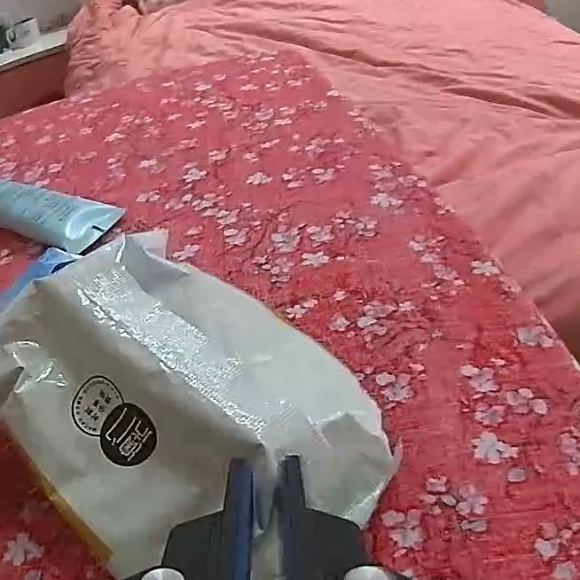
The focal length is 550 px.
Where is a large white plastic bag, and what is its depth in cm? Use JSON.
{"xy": [164, 384], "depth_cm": 12.6}
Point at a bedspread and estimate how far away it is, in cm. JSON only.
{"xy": [448, 384], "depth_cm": 16.4}
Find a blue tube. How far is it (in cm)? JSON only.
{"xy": [40, 207], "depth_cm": 23.8}
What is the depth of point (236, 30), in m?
1.282
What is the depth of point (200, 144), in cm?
28.8
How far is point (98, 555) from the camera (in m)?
0.125
